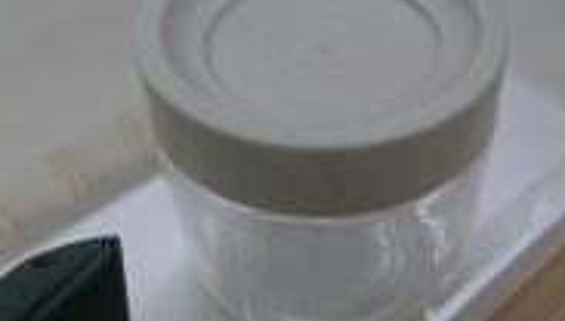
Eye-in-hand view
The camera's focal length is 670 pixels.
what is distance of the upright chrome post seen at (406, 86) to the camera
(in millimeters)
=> Not visible.
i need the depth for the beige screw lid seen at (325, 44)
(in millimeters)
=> 149
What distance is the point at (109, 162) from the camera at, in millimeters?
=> 234
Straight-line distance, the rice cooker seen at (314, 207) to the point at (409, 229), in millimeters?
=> No rice cooker in this image.
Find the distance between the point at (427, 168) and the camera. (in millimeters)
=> 126
